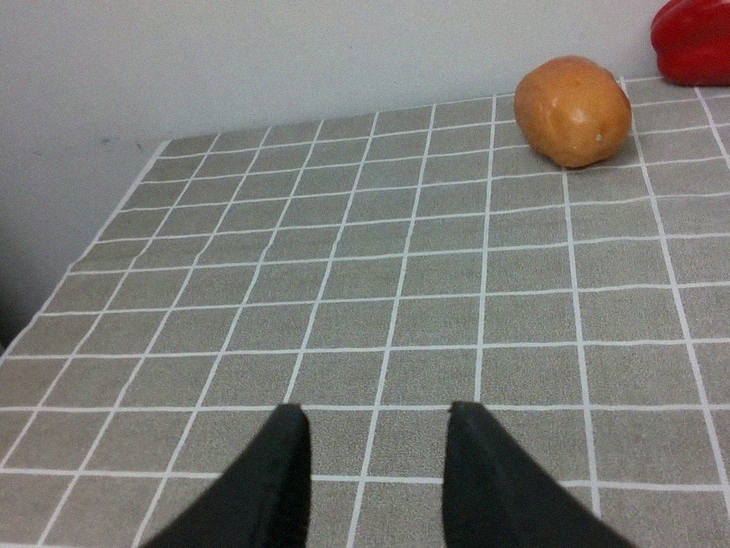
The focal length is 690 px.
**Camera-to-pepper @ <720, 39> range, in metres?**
0.447

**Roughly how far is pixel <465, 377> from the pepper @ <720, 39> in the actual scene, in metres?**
0.298

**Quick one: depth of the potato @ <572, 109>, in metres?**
0.404

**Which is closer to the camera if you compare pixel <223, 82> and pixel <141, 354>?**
pixel <141, 354>

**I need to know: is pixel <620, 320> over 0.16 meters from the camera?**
yes

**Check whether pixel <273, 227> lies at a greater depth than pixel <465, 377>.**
yes

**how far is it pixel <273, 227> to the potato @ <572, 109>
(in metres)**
0.201

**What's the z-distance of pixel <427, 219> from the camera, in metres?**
0.428

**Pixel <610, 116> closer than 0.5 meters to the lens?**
yes

